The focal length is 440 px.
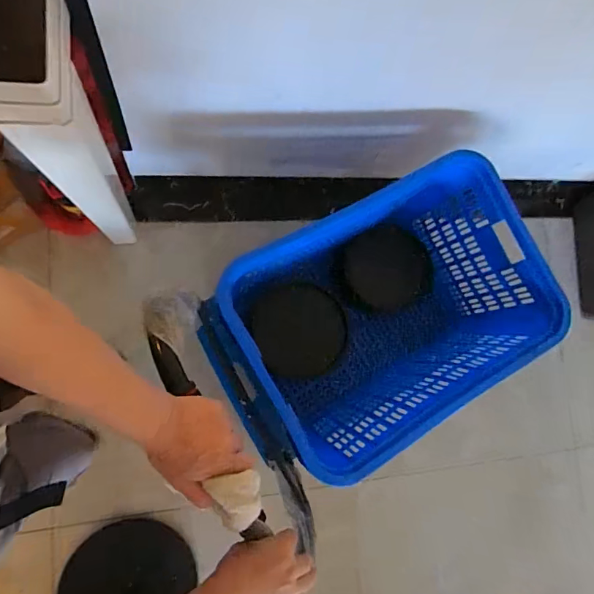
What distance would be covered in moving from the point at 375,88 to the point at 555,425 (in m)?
1.063

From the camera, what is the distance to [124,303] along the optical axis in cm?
122.9

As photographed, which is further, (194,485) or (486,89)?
(486,89)

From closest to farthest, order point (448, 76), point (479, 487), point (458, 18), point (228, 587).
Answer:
point (228, 587) → point (458, 18) → point (448, 76) → point (479, 487)

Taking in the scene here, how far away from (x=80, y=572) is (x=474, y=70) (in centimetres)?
140.2

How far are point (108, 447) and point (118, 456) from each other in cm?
3.8

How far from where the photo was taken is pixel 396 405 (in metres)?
0.940

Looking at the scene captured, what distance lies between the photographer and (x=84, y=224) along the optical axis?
1.156 meters

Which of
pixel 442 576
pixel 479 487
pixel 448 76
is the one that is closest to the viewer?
pixel 448 76

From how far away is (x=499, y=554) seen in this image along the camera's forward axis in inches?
44.93

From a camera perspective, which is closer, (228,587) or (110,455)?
(228,587)

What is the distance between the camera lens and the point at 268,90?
801 mm

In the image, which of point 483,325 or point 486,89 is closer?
point 486,89

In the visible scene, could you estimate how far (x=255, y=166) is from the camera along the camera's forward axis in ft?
3.804

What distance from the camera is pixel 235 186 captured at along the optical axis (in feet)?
4.221

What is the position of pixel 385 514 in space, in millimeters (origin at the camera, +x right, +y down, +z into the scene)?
(247, 609, 1234)

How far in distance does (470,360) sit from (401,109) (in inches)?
22.60

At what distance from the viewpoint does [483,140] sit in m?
1.122

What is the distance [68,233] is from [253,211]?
0.501 m

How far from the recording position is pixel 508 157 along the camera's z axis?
123.9 centimetres

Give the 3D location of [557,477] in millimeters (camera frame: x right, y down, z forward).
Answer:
(763, 527, 1289)

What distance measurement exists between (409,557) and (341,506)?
21.4 centimetres

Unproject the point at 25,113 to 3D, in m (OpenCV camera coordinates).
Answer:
(-0.350, -0.237, 0.569)
